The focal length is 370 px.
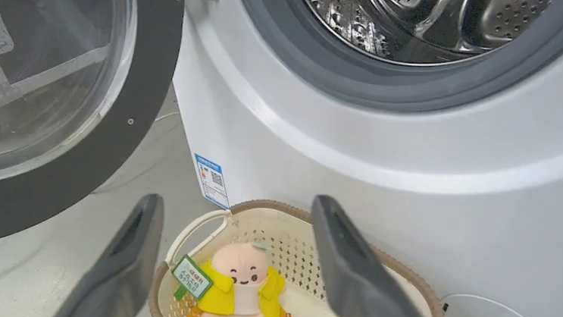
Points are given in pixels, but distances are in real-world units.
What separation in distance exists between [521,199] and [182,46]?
427mm

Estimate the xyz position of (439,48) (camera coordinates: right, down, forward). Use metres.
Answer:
(0.263, -0.184, 0.680)

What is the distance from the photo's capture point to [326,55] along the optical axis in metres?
0.431

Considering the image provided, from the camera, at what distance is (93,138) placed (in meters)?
0.423

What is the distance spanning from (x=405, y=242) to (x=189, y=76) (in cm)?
36.0

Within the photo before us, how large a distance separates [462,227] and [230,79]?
31.5 centimetres

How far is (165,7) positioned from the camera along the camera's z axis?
0.418 meters

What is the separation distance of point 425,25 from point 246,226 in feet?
1.551

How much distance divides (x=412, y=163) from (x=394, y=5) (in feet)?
1.385

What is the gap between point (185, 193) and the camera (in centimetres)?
78.3

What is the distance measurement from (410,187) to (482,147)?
77mm

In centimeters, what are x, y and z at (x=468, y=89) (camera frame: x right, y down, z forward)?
(15.3, -5.7, 33.6)

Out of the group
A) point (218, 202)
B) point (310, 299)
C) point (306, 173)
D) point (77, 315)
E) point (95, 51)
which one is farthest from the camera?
point (218, 202)

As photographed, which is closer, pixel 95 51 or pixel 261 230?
pixel 95 51

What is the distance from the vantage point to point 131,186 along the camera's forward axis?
814 mm

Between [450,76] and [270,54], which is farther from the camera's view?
[270,54]

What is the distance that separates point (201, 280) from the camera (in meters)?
0.439

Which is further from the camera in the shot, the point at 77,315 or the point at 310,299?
the point at 310,299

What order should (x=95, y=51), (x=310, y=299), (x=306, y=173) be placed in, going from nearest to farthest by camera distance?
(x=95, y=51) < (x=306, y=173) < (x=310, y=299)

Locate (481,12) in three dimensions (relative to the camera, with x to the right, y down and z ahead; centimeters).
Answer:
(31.2, -23.0, 64.5)

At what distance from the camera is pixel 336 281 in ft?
0.295

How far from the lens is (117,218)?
73.1cm

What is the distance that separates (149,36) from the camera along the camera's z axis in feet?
1.388
